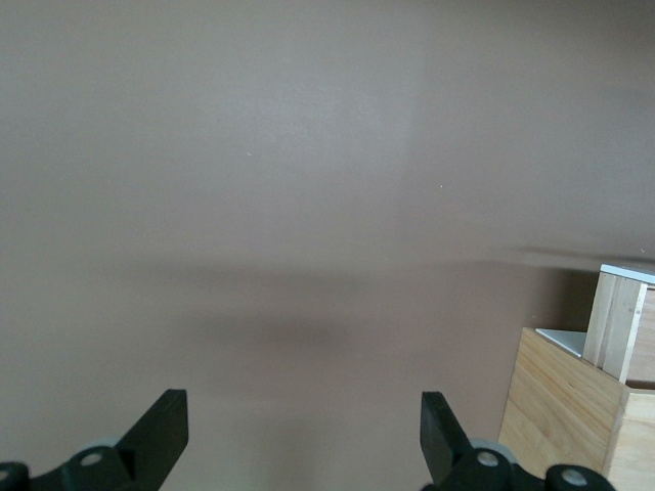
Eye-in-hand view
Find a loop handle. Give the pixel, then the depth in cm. I can't spot any loop handle.
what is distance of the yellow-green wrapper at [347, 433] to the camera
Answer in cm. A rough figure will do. I don't see the yellow-green wrapper anywhere in the frame.
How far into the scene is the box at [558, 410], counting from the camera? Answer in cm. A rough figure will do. I'd estimate 54 cm.
